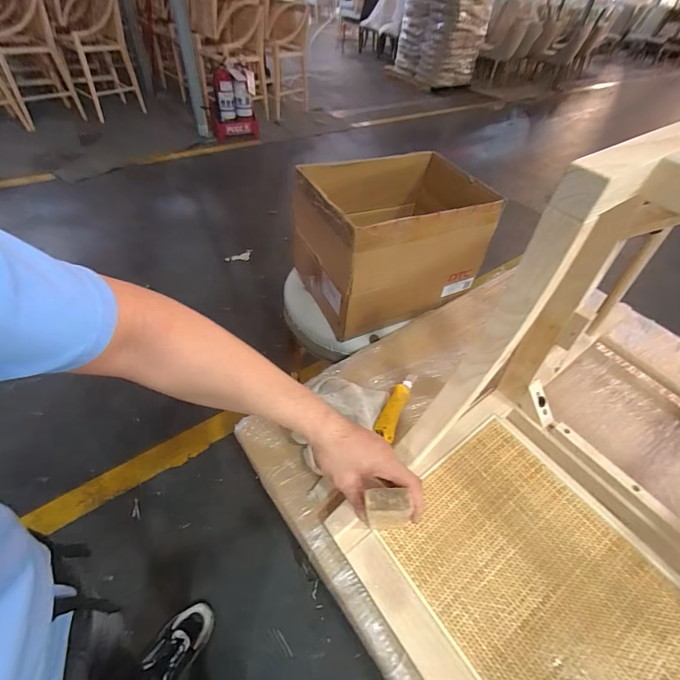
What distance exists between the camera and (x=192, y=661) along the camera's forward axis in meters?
0.965

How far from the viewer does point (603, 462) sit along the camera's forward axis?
0.537 m

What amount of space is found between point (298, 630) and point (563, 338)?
1097 millimetres

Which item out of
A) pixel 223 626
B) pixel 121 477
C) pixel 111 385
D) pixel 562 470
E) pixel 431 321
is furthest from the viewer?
pixel 111 385

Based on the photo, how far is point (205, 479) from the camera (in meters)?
1.313

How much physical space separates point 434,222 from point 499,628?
66.4 centimetres

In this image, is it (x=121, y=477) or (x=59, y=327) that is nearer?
(x=59, y=327)

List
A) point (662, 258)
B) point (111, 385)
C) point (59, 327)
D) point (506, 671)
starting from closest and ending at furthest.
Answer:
point (59, 327)
point (506, 671)
point (111, 385)
point (662, 258)

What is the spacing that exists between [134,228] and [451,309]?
7.634 ft

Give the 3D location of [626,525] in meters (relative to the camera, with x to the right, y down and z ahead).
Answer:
(0.397, 0.257, 0.493)

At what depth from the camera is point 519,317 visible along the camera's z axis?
1.344 feet

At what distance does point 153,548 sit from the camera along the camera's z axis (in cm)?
115.3

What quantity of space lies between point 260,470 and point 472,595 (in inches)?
13.84

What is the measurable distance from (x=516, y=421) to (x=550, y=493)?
121mm

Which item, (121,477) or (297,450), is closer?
(297,450)

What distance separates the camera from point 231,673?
96.8 cm

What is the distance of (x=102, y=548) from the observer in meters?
1.118

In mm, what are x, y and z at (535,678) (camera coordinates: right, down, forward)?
(230, 398, 417)

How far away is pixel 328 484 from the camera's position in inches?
22.58

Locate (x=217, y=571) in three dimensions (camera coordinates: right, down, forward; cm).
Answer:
(-39.4, 74.2, 113.7)

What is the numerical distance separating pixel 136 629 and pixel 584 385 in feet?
4.393

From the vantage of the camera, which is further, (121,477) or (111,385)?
(111,385)

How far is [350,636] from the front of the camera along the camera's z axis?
3.301ft
